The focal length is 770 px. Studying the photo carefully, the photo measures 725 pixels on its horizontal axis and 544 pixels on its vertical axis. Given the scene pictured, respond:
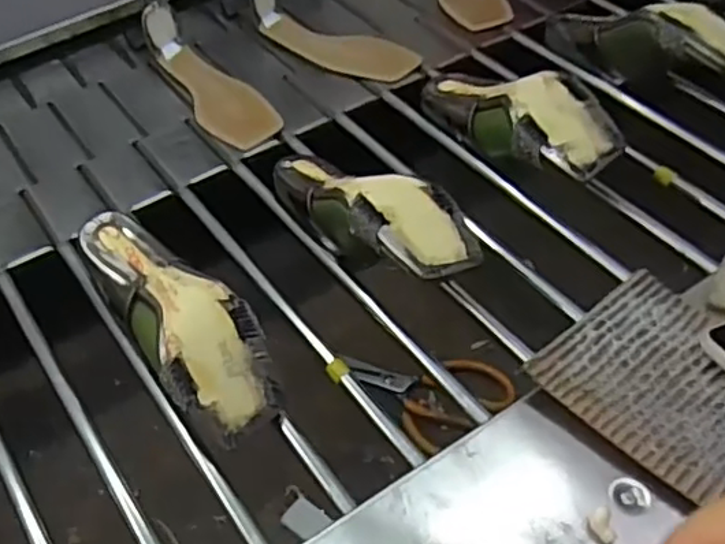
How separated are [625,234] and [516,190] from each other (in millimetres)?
105

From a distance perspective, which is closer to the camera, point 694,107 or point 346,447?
point 346,447

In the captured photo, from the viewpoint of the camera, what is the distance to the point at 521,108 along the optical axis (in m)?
0.70

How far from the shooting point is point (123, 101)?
855 mm

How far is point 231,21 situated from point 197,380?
565mm

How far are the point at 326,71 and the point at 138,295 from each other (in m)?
0.40

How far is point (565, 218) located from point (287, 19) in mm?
431

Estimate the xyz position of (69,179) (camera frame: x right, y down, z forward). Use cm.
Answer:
(-30.1, -9.5, 77.0)

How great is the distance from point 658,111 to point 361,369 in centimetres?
40.5

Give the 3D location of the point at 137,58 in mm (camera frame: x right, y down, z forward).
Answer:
(-265, -252, 899)

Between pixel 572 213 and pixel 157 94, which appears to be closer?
pixel 572 213

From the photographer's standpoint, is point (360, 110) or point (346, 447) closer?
point (346, 447)

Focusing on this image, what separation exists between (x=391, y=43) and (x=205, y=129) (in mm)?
257

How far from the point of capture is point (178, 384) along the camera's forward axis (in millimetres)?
547

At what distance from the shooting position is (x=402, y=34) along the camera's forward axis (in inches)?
36.75

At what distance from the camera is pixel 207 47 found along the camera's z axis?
932 mm

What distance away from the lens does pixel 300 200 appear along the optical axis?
26.80 inches

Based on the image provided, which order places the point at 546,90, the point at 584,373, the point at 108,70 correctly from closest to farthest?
1. the point at 584,373
2. the point at 546,90
3. the point at 108,70

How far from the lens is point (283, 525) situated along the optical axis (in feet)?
2.35

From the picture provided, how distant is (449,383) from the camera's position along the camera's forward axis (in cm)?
60.6

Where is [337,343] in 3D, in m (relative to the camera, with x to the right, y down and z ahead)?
(-0.028, 0.078, 0.827)

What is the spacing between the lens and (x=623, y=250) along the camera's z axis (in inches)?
27.97

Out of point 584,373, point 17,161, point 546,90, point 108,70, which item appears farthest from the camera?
point 108,70
